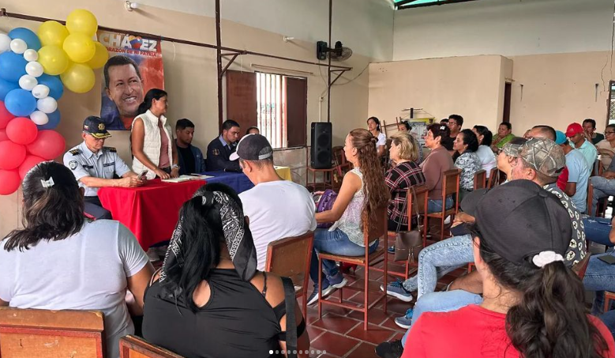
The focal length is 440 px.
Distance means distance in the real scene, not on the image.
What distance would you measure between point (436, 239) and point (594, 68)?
5.93 m

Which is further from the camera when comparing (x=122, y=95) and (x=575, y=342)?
(x=122, y=95)

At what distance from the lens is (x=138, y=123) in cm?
399

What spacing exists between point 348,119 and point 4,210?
20.8 ft

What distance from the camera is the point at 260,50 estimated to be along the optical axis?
6.52 m

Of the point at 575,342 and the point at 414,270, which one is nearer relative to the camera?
the point at 575,342

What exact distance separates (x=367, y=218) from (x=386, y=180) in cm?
83

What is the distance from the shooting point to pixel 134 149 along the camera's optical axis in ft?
13.0

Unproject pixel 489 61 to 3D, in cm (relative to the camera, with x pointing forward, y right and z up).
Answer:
(821, 339, 219)

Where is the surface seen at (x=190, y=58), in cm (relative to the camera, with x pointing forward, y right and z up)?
(546, -145, 150)

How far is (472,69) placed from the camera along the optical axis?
841 centimetres

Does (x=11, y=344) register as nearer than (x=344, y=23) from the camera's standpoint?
Yes

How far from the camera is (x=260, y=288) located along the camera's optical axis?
1.17 meters

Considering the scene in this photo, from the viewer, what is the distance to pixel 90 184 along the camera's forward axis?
337 cm

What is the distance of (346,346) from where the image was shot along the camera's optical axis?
8.18 feet

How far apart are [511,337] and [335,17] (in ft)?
26.2

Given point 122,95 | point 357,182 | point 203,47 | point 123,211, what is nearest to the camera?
point 357,182

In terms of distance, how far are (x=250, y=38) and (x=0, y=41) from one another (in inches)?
140

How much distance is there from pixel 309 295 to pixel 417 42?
8.03 m

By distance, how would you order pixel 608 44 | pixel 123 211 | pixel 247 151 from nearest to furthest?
pixel 247 151, pixel 123 211, pixel 608 44

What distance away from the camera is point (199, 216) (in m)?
1.19

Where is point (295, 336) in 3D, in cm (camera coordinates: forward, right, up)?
(117, -3, -42)

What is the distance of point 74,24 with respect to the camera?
359 cm
